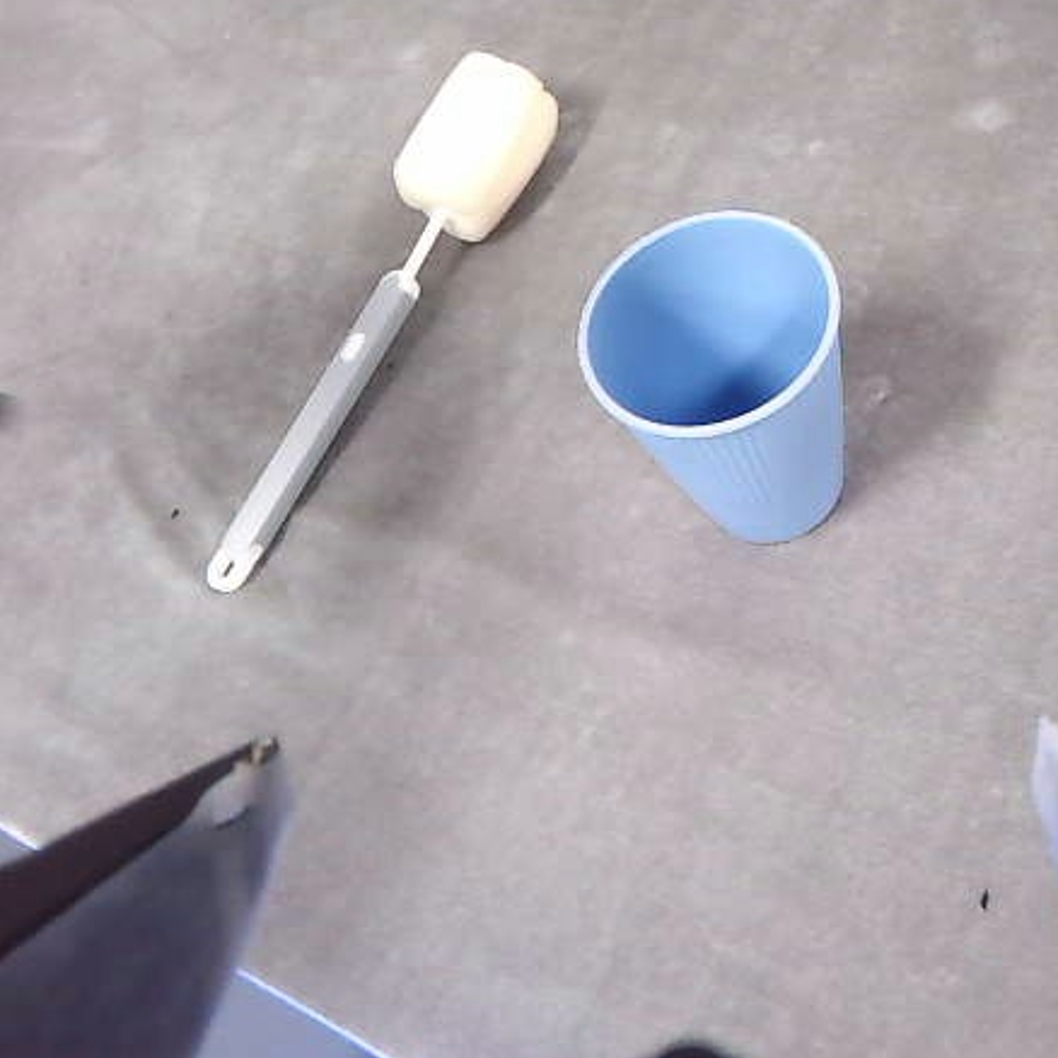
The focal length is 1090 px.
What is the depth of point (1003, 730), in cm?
37.0
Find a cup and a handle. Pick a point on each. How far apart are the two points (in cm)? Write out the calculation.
Cup: at (711, 353), depth ≈ 40.1 cm
Handle: at (394, 295), depth ≈ 50.9 cm
Gap in the image plane ≈ 15.1 cm
Depth gap = 50.9 − 40.1 = 10.8 cm
Straight-line distance = √(gap in the image plane² + depth gap²) = √(15.1² + 10.8²) = 18.6 cm
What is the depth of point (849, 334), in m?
0.45
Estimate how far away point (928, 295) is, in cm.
44.6
